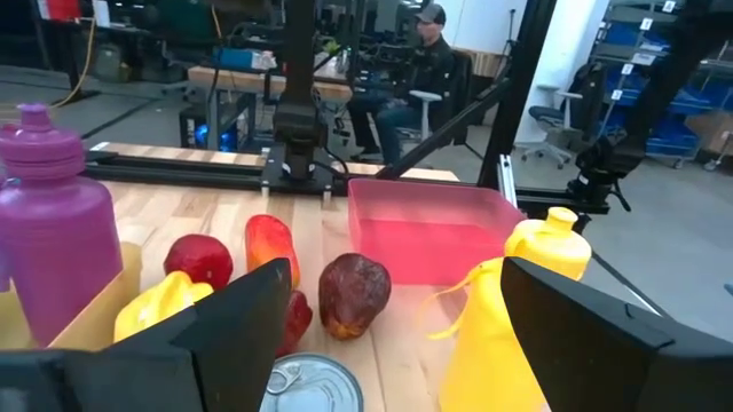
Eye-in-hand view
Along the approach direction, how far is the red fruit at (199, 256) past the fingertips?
23.6 centimeters
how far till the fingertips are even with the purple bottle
15.0 centimeters
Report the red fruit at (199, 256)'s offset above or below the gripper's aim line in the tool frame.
11.7 centimeters down
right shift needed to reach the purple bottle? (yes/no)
No
